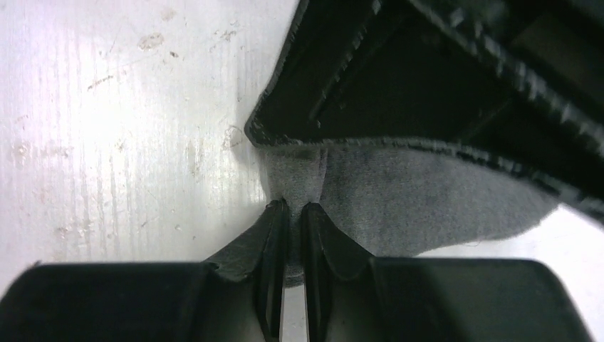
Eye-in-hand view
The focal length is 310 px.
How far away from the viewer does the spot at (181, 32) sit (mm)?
151mm
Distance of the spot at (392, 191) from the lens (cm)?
17.0cm
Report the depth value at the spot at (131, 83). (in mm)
142mm
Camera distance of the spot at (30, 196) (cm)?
12.6cm
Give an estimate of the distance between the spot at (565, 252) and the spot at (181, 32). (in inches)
11.4in
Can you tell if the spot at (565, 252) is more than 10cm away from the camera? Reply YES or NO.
YES
